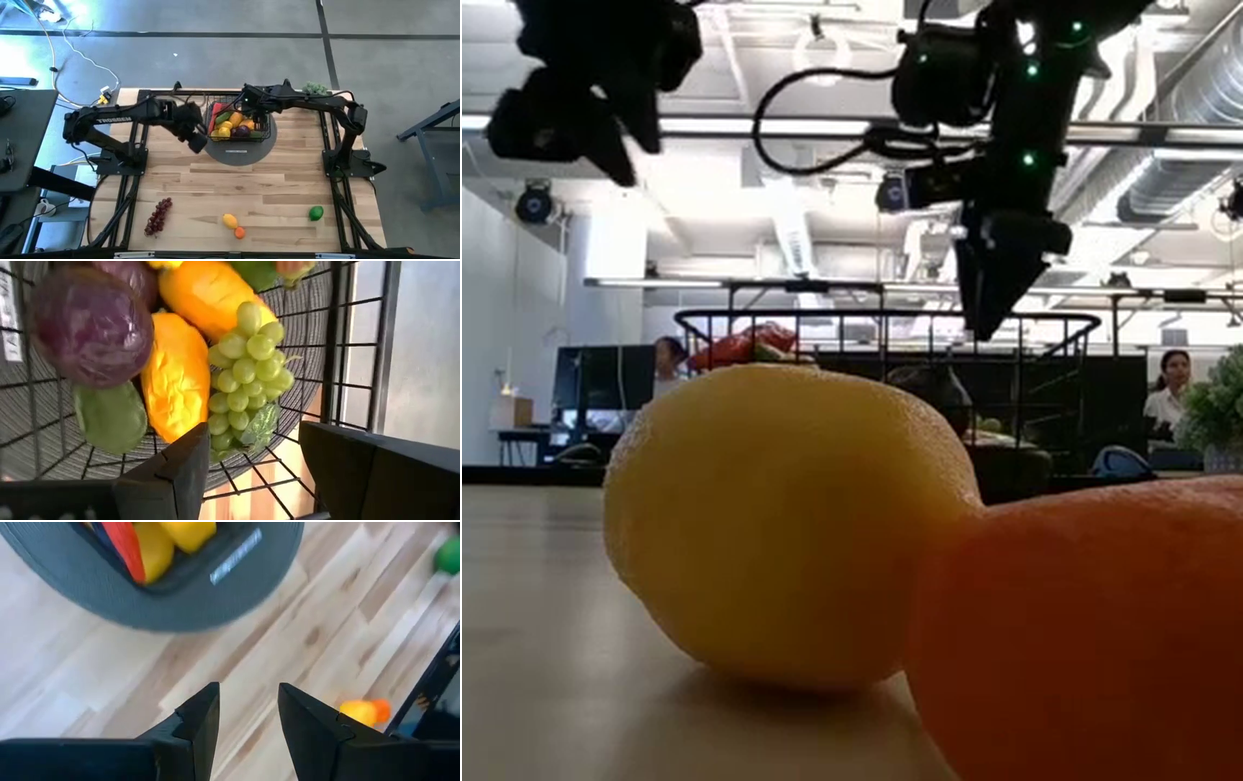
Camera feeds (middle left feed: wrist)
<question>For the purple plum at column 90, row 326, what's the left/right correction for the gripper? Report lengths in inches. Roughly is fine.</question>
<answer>3 inches to the left, more or less.</answer>
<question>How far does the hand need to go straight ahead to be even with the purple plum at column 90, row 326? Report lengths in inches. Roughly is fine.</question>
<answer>1 inch along the approach axis.</answer>
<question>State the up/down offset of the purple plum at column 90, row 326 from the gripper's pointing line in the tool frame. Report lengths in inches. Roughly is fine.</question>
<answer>Move 2 inches up.</answer>
